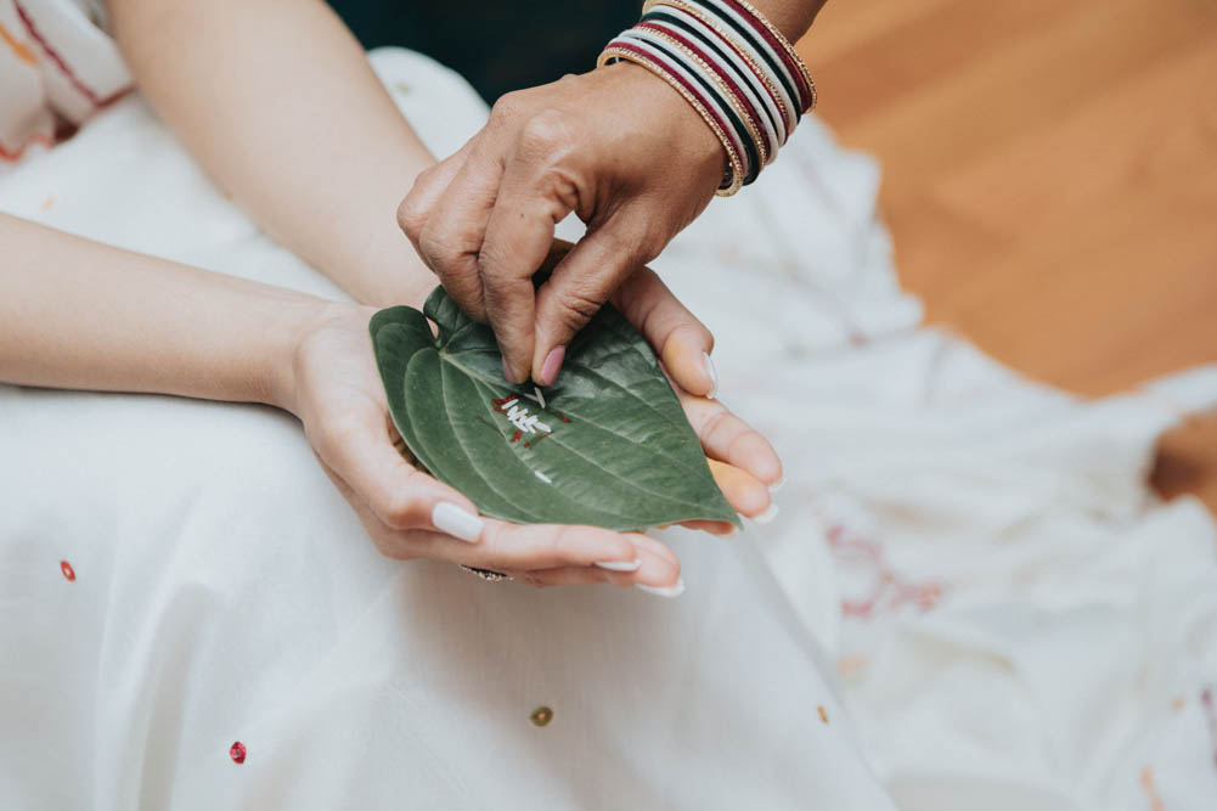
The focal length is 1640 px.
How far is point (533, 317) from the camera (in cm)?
57.5
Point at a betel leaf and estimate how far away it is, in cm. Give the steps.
Pixel: (556, 445)
Opposite edges: (377, 360), (739, 522)
Span in the image = √((739 - 377)² + (522 - 360)²) = 397 px
Actual span ≈ 13.6 cm
Depth = focal length × actual span / span in the image = 1640 × 13.6 / 397 = 56.2 cm
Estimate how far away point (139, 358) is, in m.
0.604
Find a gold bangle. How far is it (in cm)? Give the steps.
Pixel: (693, 102)
Opposite edges: (615, 46), (743, 184)
Span in the image = √((743 - 615)² + (184 - 46)²) = 188 px
Actual span ≈ 7.0 cm
Depth = focal length × actual span / span in the image = 1640 × 7.0 / 188 = 61.1 cm
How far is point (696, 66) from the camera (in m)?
0.596
